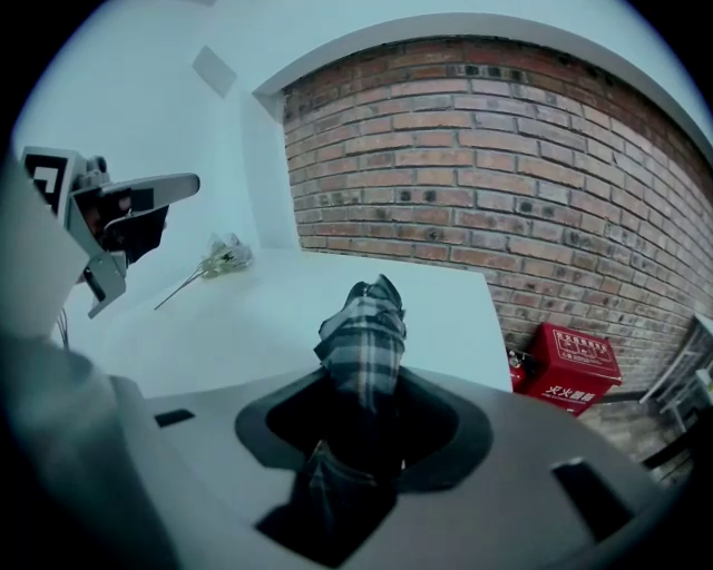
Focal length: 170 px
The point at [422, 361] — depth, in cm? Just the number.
17
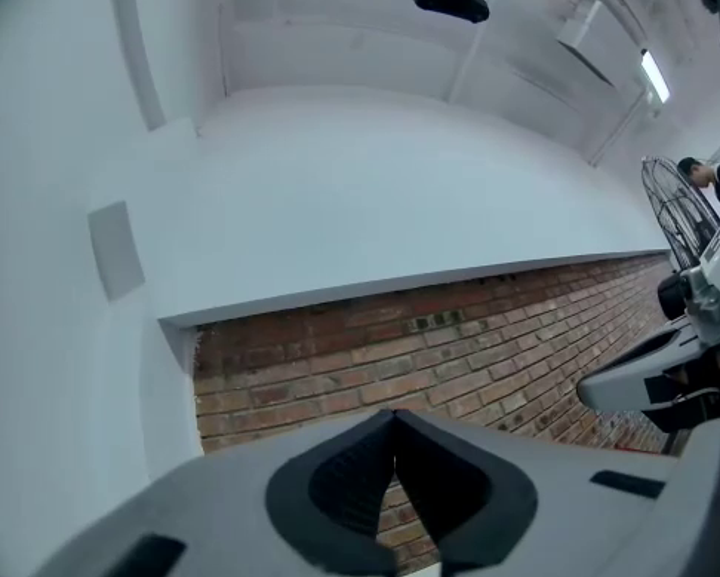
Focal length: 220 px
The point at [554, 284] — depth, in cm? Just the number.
88
